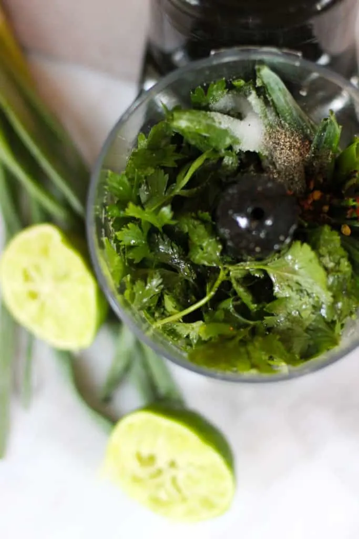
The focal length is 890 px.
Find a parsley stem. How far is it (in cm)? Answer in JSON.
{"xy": [194, 305], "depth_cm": 31.0}
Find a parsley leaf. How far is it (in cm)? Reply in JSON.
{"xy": [299, 275], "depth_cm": 30.1}
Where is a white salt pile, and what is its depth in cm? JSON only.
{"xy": [243, 130], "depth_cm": 31.4}
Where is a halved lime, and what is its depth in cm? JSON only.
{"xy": [172, 463], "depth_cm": 39.1}
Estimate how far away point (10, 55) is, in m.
0.401
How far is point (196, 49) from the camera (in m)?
0.347
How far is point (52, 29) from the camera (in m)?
0.406
